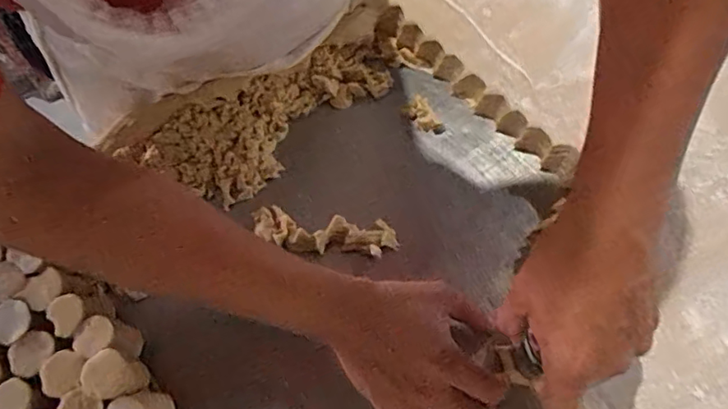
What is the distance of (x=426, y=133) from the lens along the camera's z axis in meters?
0.564

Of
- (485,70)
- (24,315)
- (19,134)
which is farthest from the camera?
(485,70)

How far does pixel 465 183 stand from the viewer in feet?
1.788

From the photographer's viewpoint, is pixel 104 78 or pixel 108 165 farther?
pixel 104 78

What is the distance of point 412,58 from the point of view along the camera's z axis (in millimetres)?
611

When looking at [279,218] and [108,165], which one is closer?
[108,165]

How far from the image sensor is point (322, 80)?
57.8cm

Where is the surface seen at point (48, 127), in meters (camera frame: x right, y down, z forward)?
(-0.219, -0.053, 0.377)

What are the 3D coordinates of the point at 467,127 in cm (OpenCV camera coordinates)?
(10.9, -8.1, 57.3)

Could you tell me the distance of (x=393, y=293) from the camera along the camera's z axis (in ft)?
1.415

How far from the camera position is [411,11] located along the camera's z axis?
598mm

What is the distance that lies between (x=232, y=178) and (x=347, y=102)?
0.150 meters

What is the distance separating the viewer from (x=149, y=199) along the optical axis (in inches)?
15.88

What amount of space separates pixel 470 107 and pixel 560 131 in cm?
10.4

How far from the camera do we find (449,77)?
1.932 feet

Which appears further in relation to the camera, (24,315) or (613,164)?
(24,315)

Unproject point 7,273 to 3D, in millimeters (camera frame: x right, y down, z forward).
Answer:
(-280, 54, 426)

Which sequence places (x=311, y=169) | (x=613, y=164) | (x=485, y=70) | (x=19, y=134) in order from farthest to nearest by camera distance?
(x=311, y=169)
(x=485, y=70)
(x=19, y=134)
(x=613, y=164)

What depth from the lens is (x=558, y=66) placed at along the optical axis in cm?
54.6

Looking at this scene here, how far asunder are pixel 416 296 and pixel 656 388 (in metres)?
0.190

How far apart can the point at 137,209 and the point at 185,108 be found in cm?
18.4

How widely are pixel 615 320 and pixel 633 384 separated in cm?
10.9

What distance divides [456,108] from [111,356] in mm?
405
